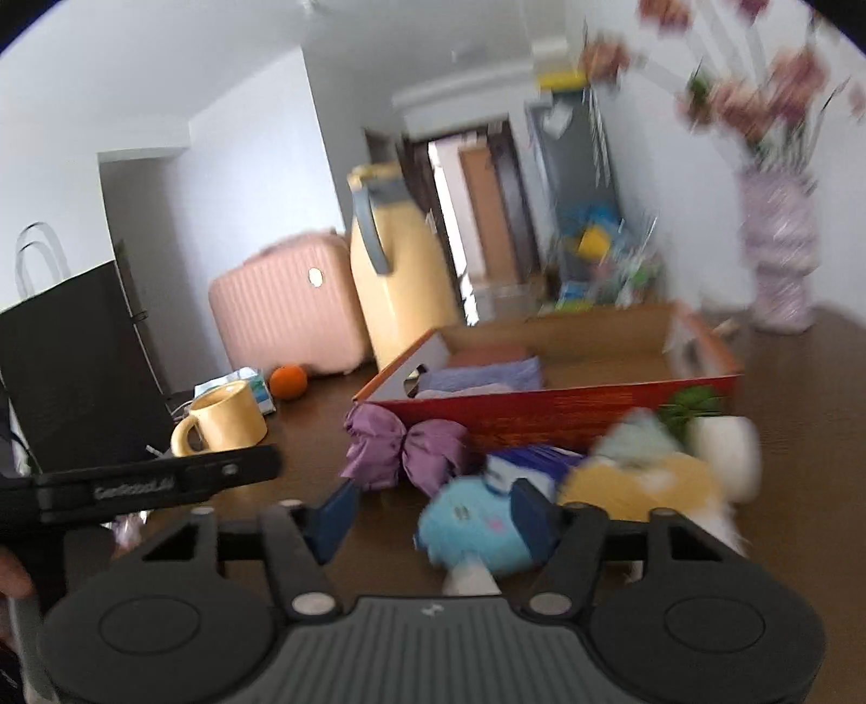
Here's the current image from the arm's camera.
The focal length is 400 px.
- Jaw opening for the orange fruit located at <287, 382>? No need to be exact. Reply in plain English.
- Probably around 7 cm.
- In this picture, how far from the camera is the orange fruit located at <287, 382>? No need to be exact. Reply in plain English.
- Estimated at 61 cm.
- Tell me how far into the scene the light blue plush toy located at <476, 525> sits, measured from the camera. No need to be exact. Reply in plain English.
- 22 cm.
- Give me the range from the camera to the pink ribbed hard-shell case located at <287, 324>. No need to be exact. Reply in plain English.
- That's 64 cm.
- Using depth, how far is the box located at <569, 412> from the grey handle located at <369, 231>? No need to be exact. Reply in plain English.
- Roughly 33 cm in a straight line.
